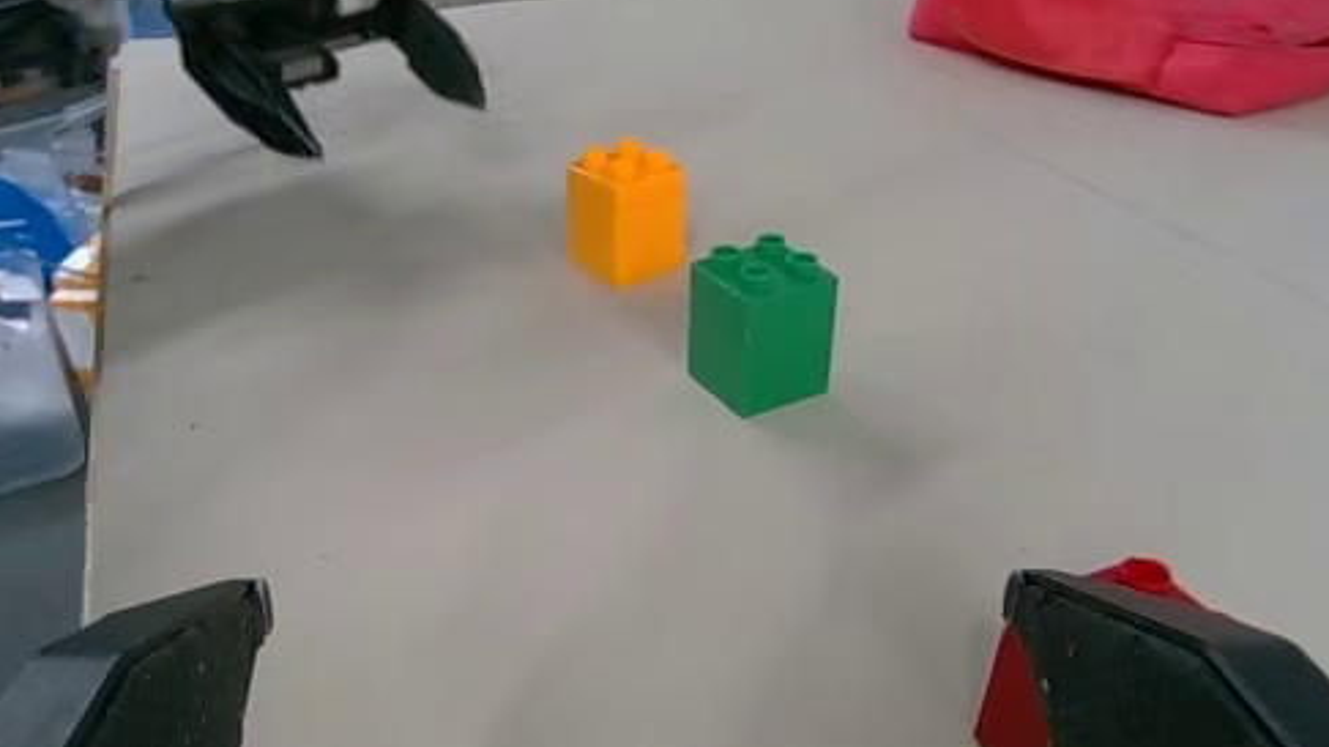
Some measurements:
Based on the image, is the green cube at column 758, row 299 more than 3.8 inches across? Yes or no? no
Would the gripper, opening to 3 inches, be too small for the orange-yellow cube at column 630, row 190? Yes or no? no
